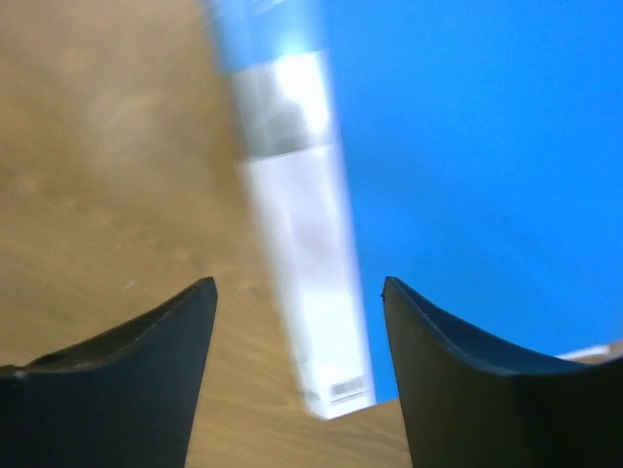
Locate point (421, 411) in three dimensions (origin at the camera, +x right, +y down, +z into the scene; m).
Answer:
(0.028, 0.046, 0.099)

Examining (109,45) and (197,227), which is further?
(197,227)

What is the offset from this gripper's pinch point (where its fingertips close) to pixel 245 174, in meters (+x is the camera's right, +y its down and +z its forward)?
(-0.032, -0.054, 0.066)

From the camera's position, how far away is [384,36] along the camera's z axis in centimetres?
18.8

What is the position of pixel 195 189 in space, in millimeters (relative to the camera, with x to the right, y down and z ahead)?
(-67, -26, 216)

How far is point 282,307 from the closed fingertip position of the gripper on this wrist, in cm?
11.0

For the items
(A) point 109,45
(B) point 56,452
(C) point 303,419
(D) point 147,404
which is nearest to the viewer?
(B) point 56,452

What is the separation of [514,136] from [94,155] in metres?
0.232

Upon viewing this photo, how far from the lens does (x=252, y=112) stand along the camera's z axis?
18.4 cm

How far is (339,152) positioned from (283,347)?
0.140m

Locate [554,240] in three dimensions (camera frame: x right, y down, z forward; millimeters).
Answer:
(154, 3, 243)

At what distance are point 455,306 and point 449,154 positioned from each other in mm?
103

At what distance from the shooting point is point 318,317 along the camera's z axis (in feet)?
0.782

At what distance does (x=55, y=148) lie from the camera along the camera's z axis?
0.656 feet

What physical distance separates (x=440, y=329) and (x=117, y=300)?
215 mm

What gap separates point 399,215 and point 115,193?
0.163 meters

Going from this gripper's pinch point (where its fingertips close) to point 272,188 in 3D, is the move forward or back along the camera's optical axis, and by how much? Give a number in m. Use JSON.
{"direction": "forward", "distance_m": 0.051}

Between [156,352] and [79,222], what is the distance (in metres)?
0.161

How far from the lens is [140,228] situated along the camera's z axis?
22.2 cm

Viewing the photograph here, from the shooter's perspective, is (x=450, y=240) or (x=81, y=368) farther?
(x=450, y=240)

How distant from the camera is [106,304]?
9.45 inches

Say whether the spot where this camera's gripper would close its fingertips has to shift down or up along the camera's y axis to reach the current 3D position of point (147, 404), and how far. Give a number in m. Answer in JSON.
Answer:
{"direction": "down", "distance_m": 0.019}

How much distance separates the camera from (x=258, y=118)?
0.185 m

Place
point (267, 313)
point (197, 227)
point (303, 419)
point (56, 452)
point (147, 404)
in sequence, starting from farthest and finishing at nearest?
point (303, 419) → point (267, 313) → point (197, 227) → point (147, 404) → point (56, 452)

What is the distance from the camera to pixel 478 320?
262 mm

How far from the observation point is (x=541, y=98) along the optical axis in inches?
8.19

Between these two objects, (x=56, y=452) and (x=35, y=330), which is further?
(x=35, y=330)
